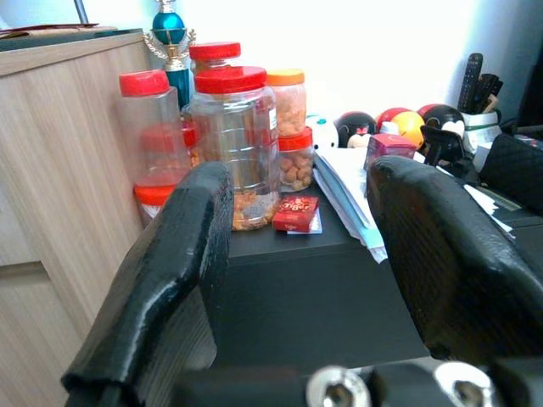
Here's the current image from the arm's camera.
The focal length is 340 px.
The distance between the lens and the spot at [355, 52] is 822 millimetres.
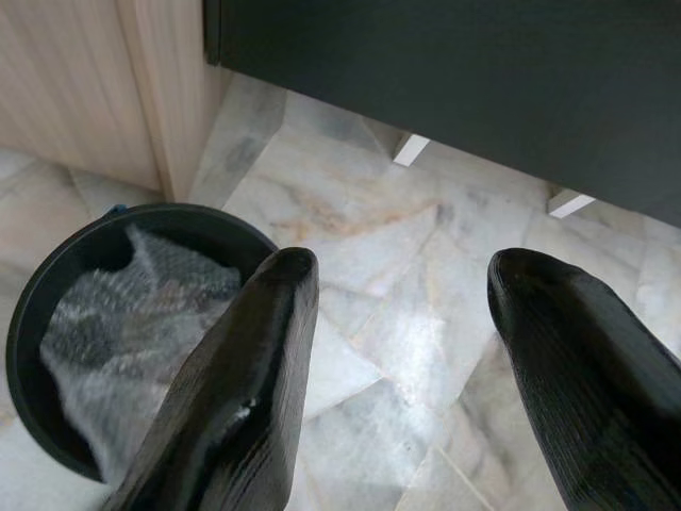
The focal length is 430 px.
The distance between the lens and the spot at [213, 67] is 733 millimetres.
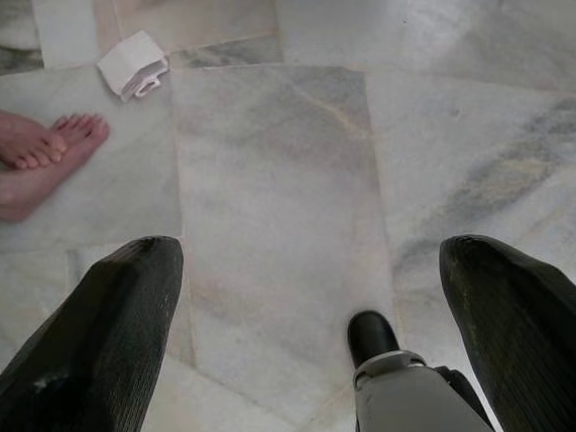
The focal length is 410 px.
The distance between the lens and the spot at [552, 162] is 640 millimetres.
